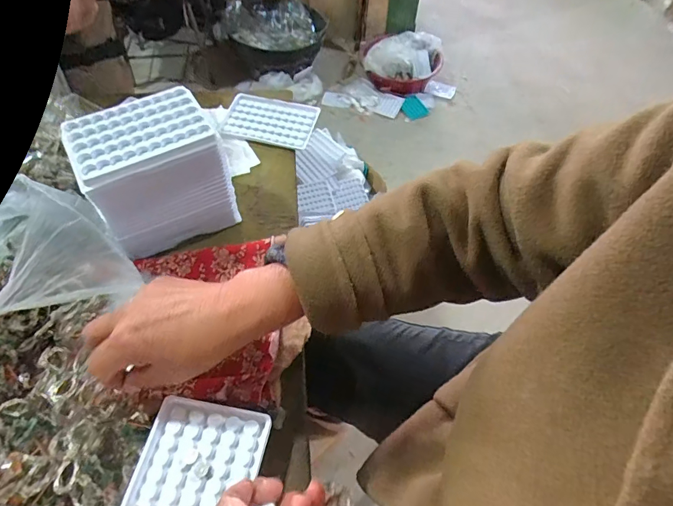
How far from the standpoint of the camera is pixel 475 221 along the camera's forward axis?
0.284 m

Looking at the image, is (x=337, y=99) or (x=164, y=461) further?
(x=337, y=99)

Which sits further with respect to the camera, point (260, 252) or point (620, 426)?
point (260, 252)

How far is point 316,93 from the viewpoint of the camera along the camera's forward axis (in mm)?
1799

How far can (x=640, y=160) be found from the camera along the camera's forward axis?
0.204m

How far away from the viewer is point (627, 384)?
0.185 m

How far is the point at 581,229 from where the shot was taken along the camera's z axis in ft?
0.756

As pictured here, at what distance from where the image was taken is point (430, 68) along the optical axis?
72.81 inches

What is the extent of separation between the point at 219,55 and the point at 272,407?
1681 millimetres

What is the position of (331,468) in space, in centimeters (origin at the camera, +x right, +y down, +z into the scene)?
(-1.2, 51.3, 96.6)

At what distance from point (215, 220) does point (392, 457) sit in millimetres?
317

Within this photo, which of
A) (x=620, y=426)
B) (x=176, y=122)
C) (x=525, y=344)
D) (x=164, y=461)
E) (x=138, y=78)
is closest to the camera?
(x=620, y=426)

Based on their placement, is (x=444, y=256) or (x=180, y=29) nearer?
(x=444, y=256)

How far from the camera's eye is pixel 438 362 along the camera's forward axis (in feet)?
1.486

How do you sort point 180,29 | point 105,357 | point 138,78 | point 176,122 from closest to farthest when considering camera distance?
point 105,357
point 176,122
point 180,29
point 138,78

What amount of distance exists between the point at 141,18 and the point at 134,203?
1.328m

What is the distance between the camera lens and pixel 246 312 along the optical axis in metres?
0.297

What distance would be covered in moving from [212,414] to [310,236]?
17.6 cm

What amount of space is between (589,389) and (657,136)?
0.425 ft

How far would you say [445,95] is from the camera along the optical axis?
1900 millimetres

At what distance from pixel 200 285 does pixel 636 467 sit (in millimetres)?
282

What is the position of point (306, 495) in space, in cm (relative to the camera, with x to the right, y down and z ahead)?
(-1.9, 15.4, 25.8)

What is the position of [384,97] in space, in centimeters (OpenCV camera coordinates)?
(21.4, -69.0, 180.6)
